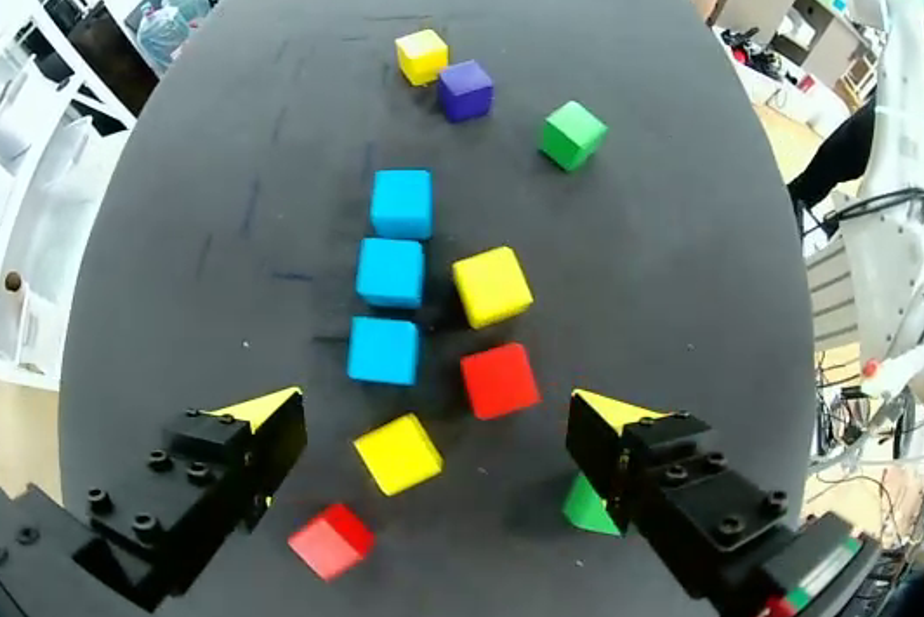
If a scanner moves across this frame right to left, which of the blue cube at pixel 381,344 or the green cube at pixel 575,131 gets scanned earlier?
the green cube

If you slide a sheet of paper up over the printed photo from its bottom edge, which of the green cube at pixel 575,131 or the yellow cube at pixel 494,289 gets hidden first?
the yellow cube

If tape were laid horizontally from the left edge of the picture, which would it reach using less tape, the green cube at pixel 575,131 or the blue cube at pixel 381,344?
the blue cube

